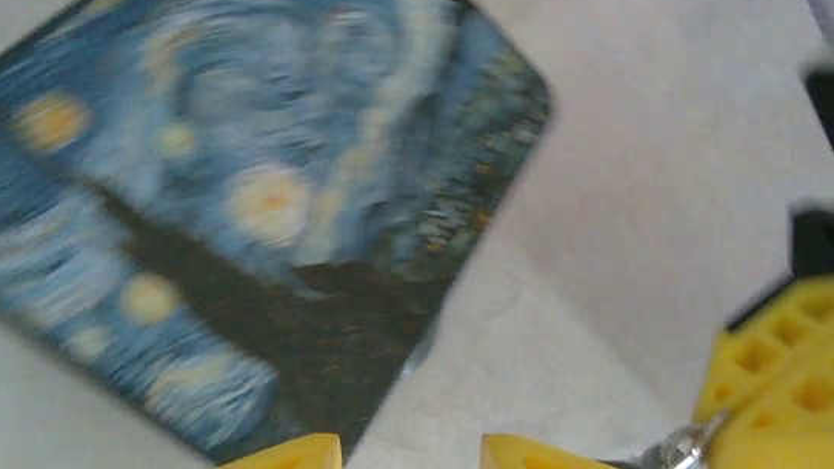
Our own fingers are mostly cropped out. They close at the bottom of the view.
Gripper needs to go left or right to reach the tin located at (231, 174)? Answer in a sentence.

For alignment with the tin, the direction of travel is left.

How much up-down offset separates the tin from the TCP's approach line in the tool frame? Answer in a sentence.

The tool-frame vertical offset from the gripper line to the tin comes out to 1.7 centimeters up.

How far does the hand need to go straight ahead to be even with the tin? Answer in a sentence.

Measured along the approach axis, the fingertips are short of the tin by 8.3 centimeters.

